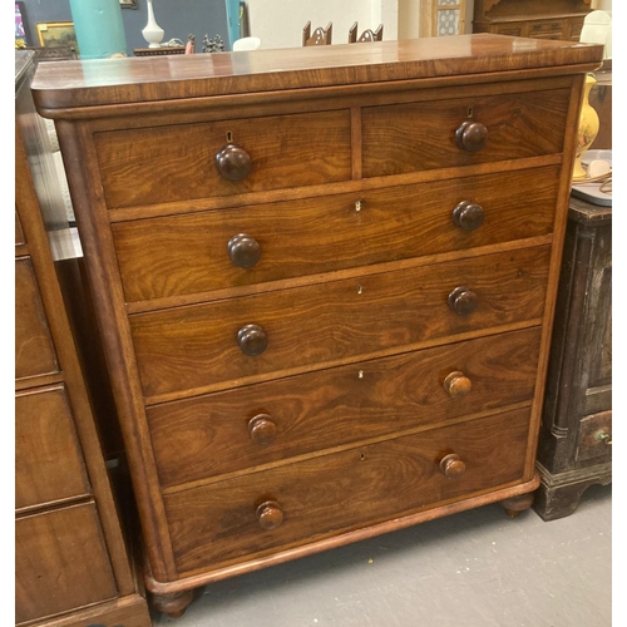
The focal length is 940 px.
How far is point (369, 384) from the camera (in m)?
2.200
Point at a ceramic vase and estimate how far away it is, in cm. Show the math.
Pixel: (586, 128)
Edge pixels: (578, 179), (592, 75)
Size in pixels = sqrt((592 - 578)^2 + (179 - 75)^2) = 105 px
True size: about 26.5 cm
Depth = focal length * true size / size in pixels = 940 * 26.5 / 105 = 237.2 cm
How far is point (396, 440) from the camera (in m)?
2.293
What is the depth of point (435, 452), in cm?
234.8
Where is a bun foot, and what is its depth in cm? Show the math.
Pixel: (173, 602)
Edge pixels: (153, 606), (193, 597)
Size in pixels = sqrt((193 - 153)^2 + (606 - 597)^2) = 41 px
True size: about 9.8 cm
Depth = focal length * true size / size in pixels = 940 * 9.8 / 41 = 224.7 cm
